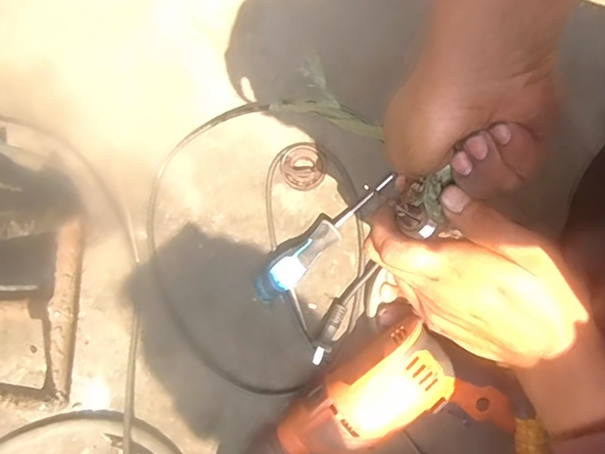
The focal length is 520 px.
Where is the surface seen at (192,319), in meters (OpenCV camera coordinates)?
(-0.121, 0.102, 0.584)

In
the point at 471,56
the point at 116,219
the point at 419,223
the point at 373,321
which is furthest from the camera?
the point at 116,219

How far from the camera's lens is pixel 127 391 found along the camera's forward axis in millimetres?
577

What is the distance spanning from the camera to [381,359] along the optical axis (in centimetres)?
48.9

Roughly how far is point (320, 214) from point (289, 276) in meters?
0.09

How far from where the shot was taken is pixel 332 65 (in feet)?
2.12

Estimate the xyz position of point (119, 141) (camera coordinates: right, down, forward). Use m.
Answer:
(-0.216, -0.101, 0.628)

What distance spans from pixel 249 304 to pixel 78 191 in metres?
0.24

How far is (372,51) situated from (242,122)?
18.7 centimetres

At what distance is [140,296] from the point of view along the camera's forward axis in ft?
1.95

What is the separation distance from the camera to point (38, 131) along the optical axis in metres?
0.63

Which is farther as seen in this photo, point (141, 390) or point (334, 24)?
point (334, 24)

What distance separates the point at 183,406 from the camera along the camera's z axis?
1.884 ft

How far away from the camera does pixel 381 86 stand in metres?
0.65

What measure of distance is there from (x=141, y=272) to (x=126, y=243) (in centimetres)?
3.8

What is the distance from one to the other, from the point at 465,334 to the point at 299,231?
0.30 metres

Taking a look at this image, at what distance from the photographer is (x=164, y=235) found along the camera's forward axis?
1.991 feet

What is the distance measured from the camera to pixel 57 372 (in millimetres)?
556

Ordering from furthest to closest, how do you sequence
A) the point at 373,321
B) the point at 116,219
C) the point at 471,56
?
the point at 116,219
the point at 373,321
the point at 471,56

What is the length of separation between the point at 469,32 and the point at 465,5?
12 mm

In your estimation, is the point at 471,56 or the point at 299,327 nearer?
the point at 471,56

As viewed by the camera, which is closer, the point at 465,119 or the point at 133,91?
the point at 465,119

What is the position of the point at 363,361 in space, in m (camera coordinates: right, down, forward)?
(0.060, 0.131, 0.510)
